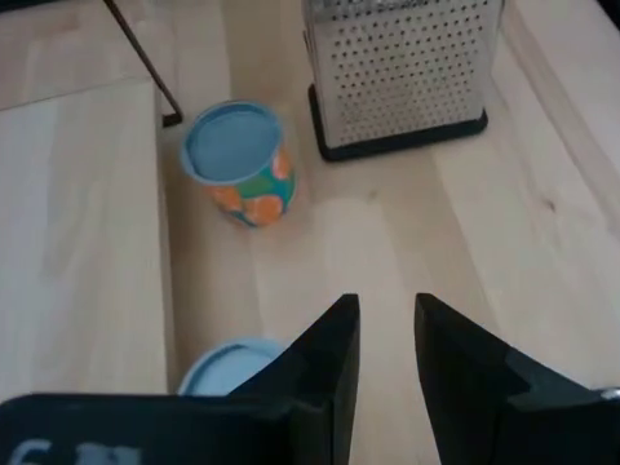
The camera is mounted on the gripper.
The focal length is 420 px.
Say the depth of the spot at pixel <110, 102>. Use a full sentence.
In camera coordinates, the spot at pixel <110, 102> has a depth of 0.308 meters.

Can you tell me whether the spot at pixel <5, 29> or the spot at pixel <57, 262> is closer to the camera? Use a full sentence.
Of the spot at pixel <5, 29> and the spot at pixel <57, 262>, the one in front from the camera's view is the spot at pixel <57, 262>.

I'm trying to figure out if the spot at pixel <548, 234> or the spot at pixel <572, 416> is closer to the camera. Which? Use a full sentence.
Between the spot at pixel <548, 234> and the spot at pixel <572, 416>, the lens is nearest to the spot at pixel <572, 416>.

Depth reading at the spot at pixel <537, 21>? Use a full sentence.
Looking through the camera, the spot at pixel <537, 21> is about 0.348 meters away.

Report the point-to-point distance between the spot at pixel <110, 102> and the spot at pixel <548, 234>. Use a full sentence.
The actual distance between the spot at pixel <110, 102> and the spot at pixel <548, 234> is close to 0.314 meters.

